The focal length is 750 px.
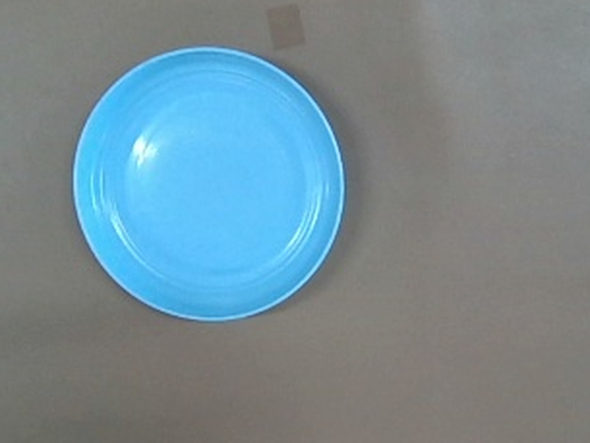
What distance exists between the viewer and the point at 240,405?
0.588 m

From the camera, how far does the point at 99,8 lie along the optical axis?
0.567 metres

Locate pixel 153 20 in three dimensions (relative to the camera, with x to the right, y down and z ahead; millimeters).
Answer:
(-103, -146, 565)

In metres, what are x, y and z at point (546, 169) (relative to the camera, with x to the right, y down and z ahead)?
(0.189, -0.039, 0.560)

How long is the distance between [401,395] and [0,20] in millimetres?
414

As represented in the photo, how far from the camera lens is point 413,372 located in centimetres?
57.8

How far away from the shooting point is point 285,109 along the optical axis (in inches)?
21.88

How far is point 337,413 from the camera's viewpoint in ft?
1.918

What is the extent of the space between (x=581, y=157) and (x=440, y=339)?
0.568 ft

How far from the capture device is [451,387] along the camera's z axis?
57.8 centimetres

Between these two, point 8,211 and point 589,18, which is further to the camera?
point 8,211

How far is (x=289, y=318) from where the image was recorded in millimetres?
580

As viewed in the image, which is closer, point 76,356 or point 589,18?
point 589,18

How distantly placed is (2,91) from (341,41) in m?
0.255

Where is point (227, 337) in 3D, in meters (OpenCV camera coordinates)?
(-0.053, 0.091, 0.584)

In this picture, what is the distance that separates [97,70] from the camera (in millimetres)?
571

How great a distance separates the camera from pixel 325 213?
559 millimetres

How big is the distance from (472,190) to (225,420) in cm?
26.4

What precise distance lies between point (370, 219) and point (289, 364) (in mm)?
130

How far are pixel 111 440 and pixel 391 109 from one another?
341 millimetres
